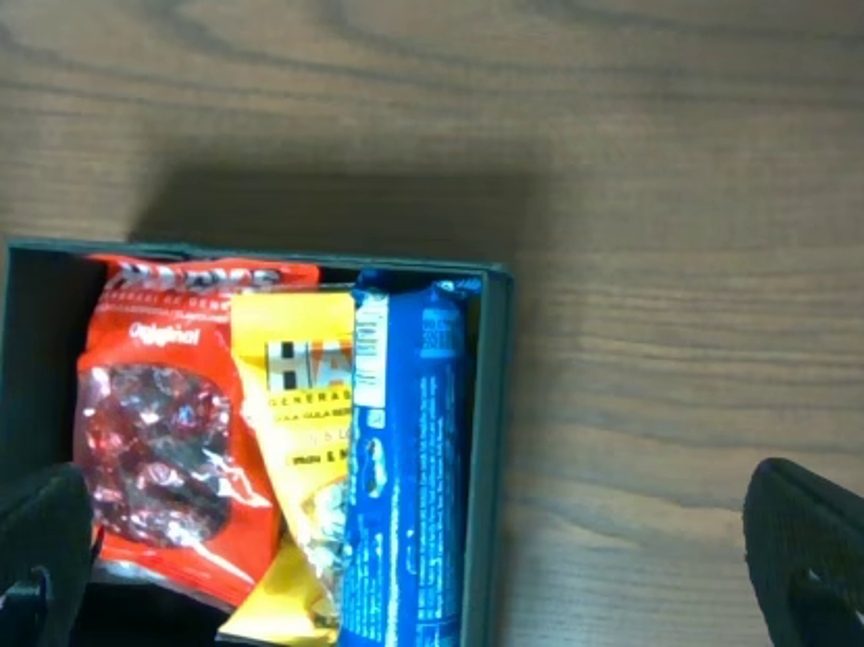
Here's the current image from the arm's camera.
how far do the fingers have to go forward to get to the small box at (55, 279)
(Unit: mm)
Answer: Close to 189 millimeters.
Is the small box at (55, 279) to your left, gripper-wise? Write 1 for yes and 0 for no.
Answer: 1
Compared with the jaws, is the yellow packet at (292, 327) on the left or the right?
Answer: For the yellow packet at (292, 327), it's left.
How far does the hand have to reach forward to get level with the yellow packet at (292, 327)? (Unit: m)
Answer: The yellow packet at (292, 327) is 0.170 meters ahead.
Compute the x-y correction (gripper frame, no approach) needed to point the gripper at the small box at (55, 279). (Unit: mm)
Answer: The alignment correction needed for the small box at (55, 279) in the end effector's frame is 153 millimeters to the left and 53 millimeters down.
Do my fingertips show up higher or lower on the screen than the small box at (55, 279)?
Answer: In the photo, the fingertips appear lower than the small box at (55, 279).
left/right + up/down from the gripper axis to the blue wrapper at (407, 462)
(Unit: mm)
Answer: In the gripper frame, pointing the fingers straight at the blue wrapper at (407, 462) calls for a shift of 1 millimeter to the left and 88 millimeters down.
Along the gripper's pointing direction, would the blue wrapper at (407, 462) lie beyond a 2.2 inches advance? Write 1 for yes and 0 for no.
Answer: 1
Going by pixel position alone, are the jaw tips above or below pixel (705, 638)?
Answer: In the photo, the jaw tips are above pixel (705, 638).
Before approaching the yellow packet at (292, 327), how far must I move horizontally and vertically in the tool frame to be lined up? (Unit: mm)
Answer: It's 48 millimeters to the left and 66 millimeters down in the gripper's frame.
